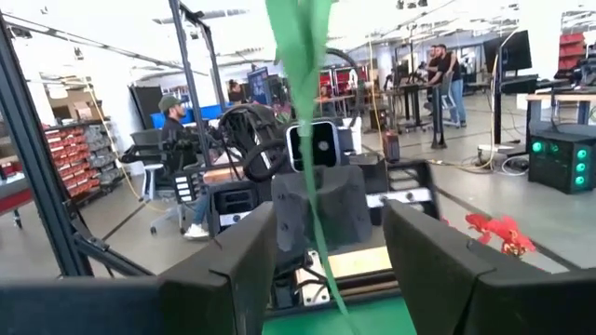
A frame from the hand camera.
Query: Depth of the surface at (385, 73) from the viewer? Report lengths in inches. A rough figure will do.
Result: That's 192 in.
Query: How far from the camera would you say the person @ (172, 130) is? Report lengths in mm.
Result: Estimated at 2381 mm.
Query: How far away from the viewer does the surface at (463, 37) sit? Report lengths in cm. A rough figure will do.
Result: 463 cm.
